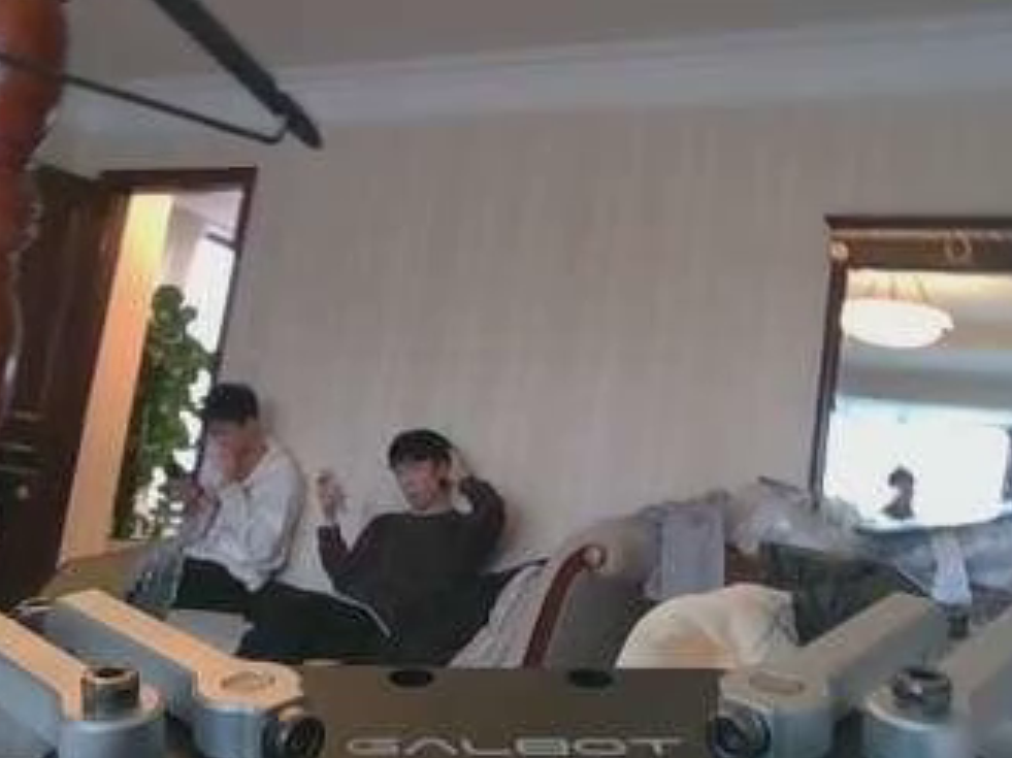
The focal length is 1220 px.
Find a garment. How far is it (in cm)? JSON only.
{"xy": [252, 515], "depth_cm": 433.6}
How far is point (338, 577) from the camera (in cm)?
391.3
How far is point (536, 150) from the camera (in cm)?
429.7
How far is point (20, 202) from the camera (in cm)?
93.9
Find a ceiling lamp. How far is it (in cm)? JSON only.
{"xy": [883, 320], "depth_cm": 346.4}
